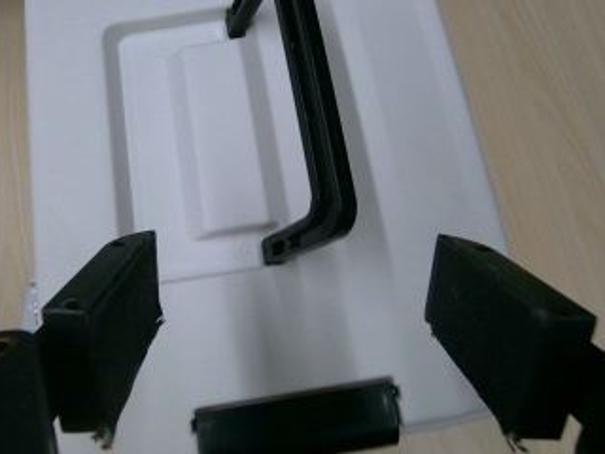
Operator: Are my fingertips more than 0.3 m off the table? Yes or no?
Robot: No.
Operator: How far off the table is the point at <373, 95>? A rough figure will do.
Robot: 0.15 m.
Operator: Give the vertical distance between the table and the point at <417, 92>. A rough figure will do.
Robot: 0.15 m.
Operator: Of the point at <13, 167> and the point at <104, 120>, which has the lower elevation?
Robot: The point at <13, 167>.
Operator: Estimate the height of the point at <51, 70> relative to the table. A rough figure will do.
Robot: 0.15 m.
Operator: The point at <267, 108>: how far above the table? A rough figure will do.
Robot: 0.14 m.
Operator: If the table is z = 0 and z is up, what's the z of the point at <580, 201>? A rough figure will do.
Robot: 0.00 m.
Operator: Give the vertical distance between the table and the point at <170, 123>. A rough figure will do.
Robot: 0.14 m.
